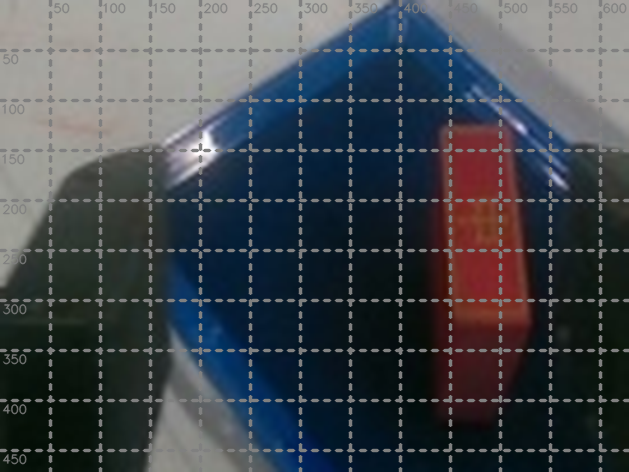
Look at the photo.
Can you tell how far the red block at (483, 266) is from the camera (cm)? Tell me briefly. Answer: The camera is 14.5 cm from the red block at (483, 266).
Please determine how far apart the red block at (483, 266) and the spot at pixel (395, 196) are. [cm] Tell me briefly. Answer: Around 5.1 cm.
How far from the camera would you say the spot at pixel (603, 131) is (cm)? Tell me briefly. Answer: That's 21.7 cm.
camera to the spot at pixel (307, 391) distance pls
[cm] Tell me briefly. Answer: Somewhere near 17.6 cm.
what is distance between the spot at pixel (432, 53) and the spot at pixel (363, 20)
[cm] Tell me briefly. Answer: My estimate is 1.7 cm.
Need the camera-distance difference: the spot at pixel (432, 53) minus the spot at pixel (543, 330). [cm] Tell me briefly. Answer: 2.8 cm farther.
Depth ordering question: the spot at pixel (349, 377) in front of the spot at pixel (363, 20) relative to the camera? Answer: yes
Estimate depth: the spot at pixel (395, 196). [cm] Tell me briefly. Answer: It's roughly 19.4 cm from the lens.
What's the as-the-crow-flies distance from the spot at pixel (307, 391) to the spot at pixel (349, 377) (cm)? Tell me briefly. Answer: approx 0.8 cm
